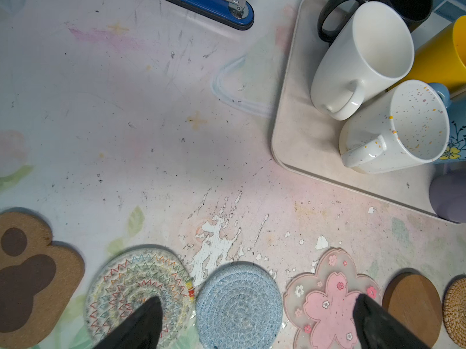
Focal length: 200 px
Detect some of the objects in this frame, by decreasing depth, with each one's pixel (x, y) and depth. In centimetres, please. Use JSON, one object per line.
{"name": "round wooden coaster", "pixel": [411, 299], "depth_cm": 30.4}
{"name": "white tray", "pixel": [305, 141], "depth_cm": 29.0}
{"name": "pink flower coaster", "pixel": [321, 304], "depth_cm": 27.3}
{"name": "white mug", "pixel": [408, 126], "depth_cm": 26.8}
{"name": "blue woven coaster", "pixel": [239, 306], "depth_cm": 23.9}
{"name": "white mug", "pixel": [361, 23], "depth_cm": 21.8}
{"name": "multicolored woven coaster", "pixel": [133, 277], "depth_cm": 21.3}

